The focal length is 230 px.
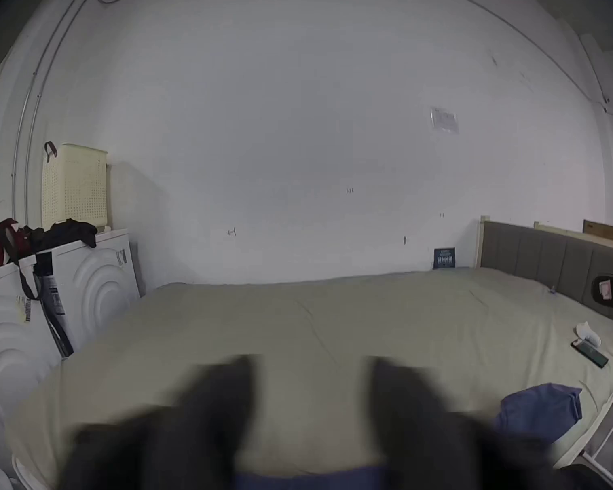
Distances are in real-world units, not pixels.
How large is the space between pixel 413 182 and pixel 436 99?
63.3cm

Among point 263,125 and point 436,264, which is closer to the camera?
point 263,125

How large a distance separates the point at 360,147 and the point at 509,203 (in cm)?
129.8

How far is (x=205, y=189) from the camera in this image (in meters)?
1.146

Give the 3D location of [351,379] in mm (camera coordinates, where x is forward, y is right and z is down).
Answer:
(441, 99, 297)

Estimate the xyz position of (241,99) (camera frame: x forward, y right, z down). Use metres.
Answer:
(1.081, -0.360, -0.811)

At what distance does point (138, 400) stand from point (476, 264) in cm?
185.9

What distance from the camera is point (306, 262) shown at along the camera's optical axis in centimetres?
124.8

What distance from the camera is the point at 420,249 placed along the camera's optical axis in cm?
129.7

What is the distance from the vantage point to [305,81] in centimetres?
109.1

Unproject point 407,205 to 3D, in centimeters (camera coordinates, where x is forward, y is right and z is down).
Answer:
(125.0, 59.0, -23.9)

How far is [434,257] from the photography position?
4.313ft

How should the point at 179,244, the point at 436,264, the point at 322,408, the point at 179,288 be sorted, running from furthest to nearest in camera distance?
the point at 436,264
the point at 179,244
the point at 179,288
the point at 322,408

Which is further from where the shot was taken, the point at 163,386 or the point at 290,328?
the point at 290,328

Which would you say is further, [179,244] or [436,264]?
[436,264]

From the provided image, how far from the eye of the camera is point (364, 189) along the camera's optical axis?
1.215 meters

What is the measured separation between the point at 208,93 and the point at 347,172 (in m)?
0.921

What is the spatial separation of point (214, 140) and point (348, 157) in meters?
0.734

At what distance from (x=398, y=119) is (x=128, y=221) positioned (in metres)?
1.718

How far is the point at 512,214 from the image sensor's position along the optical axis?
1326 millimetres

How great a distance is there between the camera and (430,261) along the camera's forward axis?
131.6 cm

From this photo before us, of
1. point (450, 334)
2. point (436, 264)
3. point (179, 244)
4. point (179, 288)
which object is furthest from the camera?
point (436, 264)

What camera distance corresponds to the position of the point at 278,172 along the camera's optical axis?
116.7 centimetres
